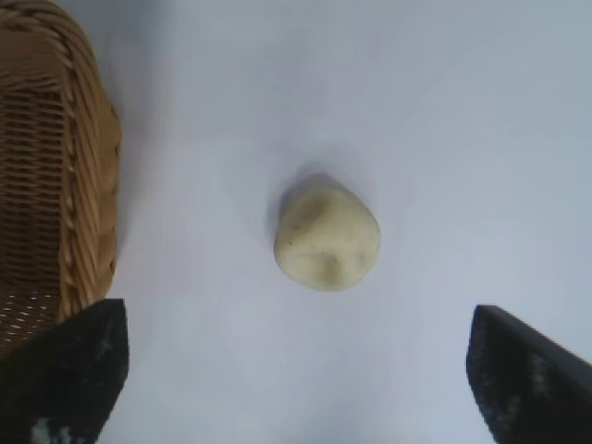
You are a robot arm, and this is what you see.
Query: Quick one: the spot at pixel (278, 380) nearer the lens than the spot at pixel (349, 268)?
Result: no
